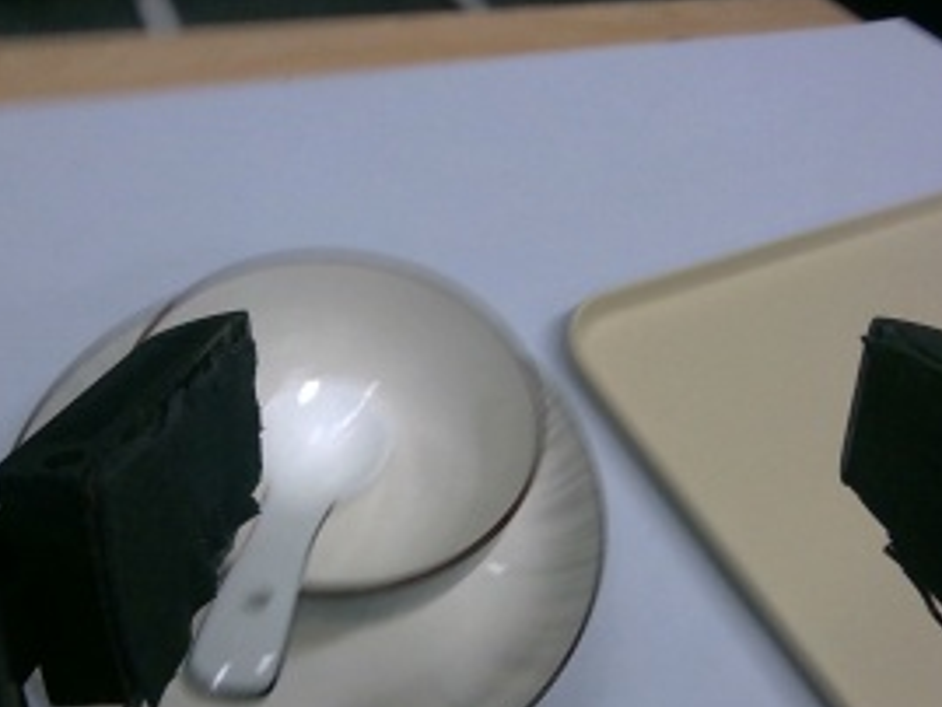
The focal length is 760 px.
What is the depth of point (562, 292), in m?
0.354
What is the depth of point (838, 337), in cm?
37.1
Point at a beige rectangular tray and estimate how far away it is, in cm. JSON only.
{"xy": [712, 348], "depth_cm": 34.6}
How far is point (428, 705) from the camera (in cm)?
20.5
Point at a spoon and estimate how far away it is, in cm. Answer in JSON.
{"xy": [327, 435], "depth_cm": 25.8}
